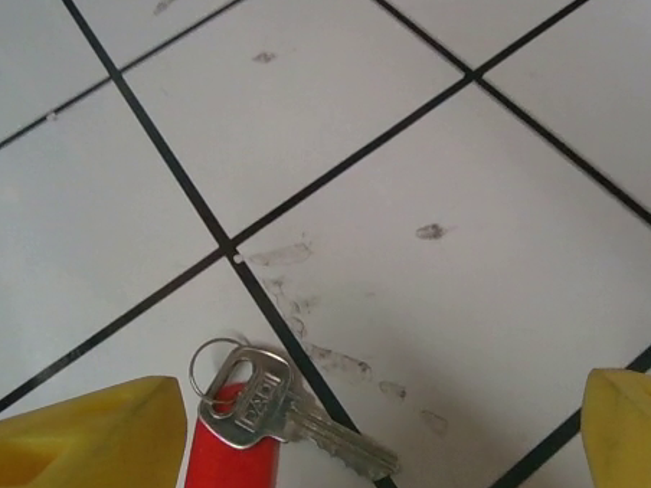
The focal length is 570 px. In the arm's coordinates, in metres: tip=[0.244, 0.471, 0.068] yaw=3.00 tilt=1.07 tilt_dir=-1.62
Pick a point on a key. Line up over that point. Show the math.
Key: at (271, 408)
Where the gripper would land: (415, 461)
Error right in the image ≈ -0.036 m
Error up in the image ≈ 0.013 m
Image right, in the arm's axes = (cos(yaw), sin(yaw)) = (cos(3.00), sin(3.00)) = (-0.990, 0.141)
Image up, in the arm's axes = (-sin(yaw), cos(yaw)) = (-0.141, -0.990)
Move = error right * image right + error up * image up = -0.036 * (-0.990, 0.141) + 0.013 * (-0.141, -0.990) = (0.034, -0.018) m
New position = tip + move = (0.244, 0.471) + (0.034, -0.018) = (0.278, 0.453) m
Length of the move = sqrt(0.034^2 + (-0.018)^2) = 0.038 m
Already lined up (within 0.02 m)? 0.038 >= 0.02, so no
